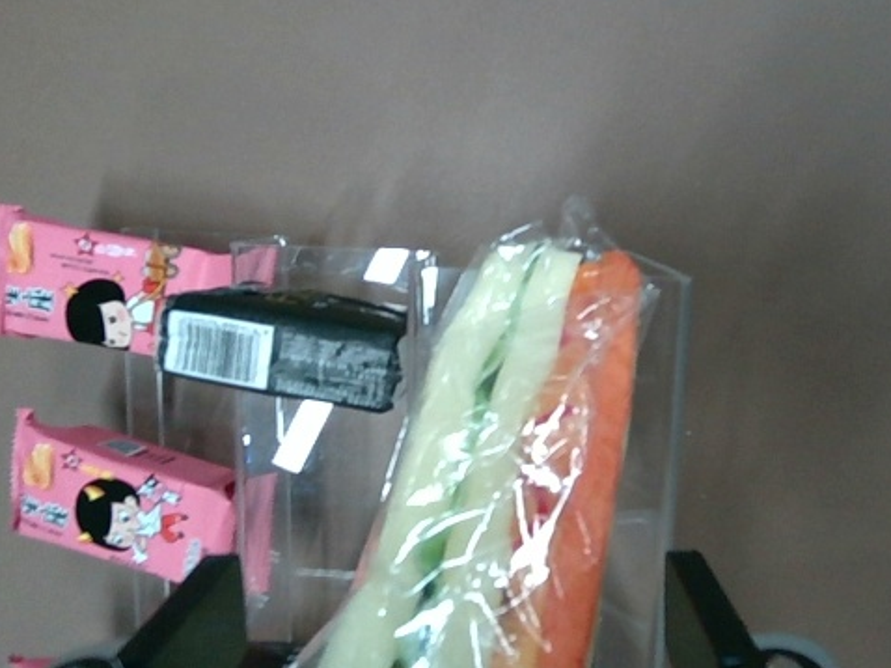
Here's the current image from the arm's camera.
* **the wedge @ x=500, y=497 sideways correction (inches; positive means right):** +0.3
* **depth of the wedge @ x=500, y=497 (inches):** 5.8
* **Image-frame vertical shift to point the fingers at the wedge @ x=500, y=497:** up
